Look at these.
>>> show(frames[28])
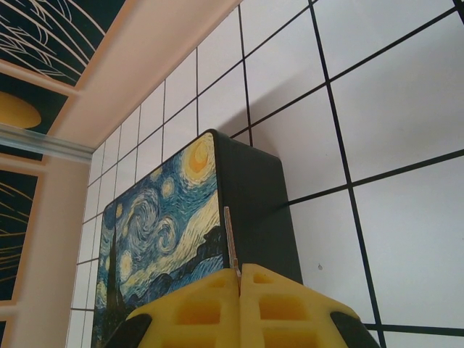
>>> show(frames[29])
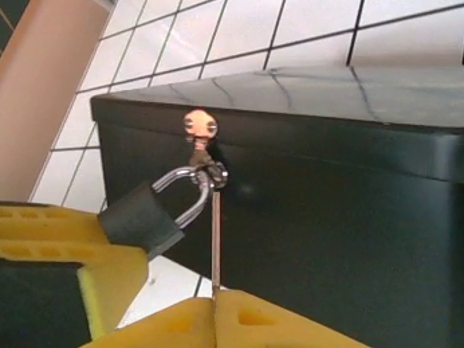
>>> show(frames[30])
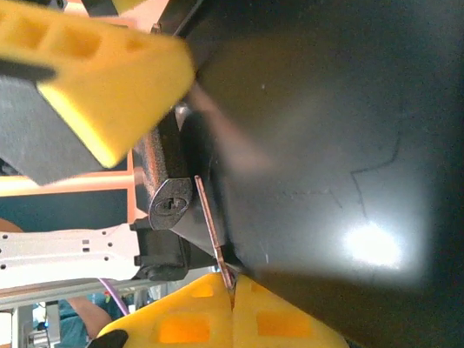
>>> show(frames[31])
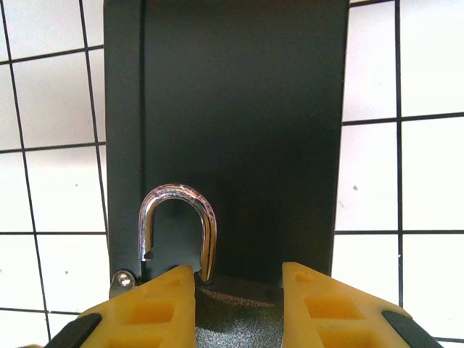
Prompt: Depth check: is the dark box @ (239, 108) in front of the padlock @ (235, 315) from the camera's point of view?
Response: no

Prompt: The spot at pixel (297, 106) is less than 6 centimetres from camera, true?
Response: no

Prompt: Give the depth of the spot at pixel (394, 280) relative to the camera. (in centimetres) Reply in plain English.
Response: It's roughly 26.1 centimetres from the lens.

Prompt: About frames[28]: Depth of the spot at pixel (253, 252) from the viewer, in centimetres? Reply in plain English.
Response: Approximately 20.9 centimetres.

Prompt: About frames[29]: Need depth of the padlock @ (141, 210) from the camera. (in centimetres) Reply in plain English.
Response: I'd say 22.4 centimetres.

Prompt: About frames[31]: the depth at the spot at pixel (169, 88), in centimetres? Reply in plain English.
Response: 10.3 centimetres from the camera.

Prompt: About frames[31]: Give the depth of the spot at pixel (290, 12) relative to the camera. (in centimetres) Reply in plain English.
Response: Roughly 9.6 centimetres from the viewpoint.

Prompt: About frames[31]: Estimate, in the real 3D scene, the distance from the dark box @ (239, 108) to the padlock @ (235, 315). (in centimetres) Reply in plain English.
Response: Straight line: 6.7 centimetres.

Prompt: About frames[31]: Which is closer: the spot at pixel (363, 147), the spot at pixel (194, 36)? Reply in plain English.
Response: the spot at pixel (194, 36)

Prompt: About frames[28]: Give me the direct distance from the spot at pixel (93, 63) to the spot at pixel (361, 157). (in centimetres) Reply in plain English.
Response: I get 53.0 centimetres.

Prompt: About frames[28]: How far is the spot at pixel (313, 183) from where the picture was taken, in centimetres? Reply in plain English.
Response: It's roughly 25.0 centimetres from the lens.

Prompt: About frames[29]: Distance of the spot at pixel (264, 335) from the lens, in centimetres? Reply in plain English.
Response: Approximately 7.7 centimetres.

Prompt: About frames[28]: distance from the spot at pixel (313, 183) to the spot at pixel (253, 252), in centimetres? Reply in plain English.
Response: It's about 8.5 centimetres.

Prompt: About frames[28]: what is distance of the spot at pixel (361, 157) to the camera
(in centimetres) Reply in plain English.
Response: The depth is 22.2 centimetres.

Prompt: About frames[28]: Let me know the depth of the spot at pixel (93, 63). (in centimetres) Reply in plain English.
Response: It's roughly 54.6 centimetres from the lens.

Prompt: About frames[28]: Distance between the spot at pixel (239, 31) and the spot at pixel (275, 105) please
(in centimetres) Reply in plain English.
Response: roughly 14.8 centimetres

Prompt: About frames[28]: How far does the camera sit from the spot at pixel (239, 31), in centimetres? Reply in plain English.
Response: I'd estimate 38.4 centimetres.

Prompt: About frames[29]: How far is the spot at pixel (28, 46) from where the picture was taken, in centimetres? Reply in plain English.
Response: Roughly 83.3 centimetres.

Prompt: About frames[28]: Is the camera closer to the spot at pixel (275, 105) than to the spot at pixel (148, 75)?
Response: yes

